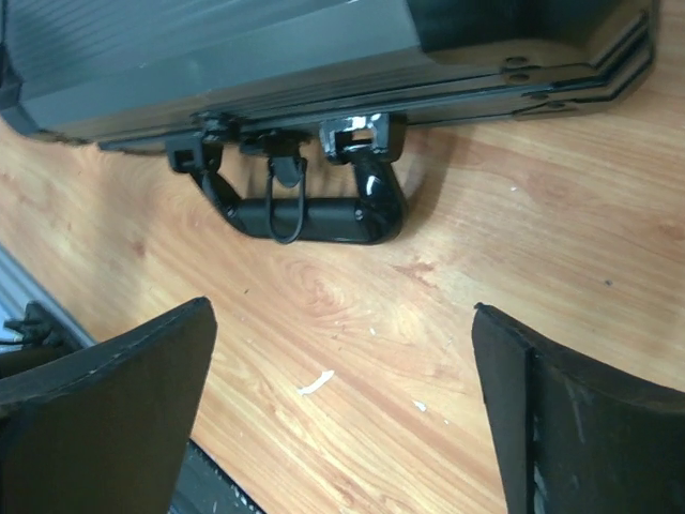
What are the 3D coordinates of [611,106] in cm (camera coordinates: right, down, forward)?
(10.5, -5.8, 17.2)

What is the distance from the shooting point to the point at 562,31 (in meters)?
0.10

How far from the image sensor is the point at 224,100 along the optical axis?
0.19m

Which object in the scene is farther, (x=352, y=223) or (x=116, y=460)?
(x=352, y=223)

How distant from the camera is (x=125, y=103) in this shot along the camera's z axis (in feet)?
0.70

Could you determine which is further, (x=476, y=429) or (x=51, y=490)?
(x=476, y=429)

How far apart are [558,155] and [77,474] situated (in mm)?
194

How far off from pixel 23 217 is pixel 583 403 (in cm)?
62.7

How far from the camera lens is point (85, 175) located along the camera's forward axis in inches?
17.57

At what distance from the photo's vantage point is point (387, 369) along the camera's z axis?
0.25m

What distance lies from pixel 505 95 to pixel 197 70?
0.381ft

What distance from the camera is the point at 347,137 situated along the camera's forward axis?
0.21 m

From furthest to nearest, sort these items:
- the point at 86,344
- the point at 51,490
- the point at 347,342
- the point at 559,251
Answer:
1. the point at 86,344
2. the point at 347,342
3. the point at 559,251
4. the point at 51,490

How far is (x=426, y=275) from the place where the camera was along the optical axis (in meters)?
0.23

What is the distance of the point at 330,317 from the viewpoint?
273 mm

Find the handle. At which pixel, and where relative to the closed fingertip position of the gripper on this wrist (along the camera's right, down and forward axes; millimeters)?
(307, 209), offset (-18, -43, 100)

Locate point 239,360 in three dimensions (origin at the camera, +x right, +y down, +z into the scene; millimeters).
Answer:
(-72, 72, 325)
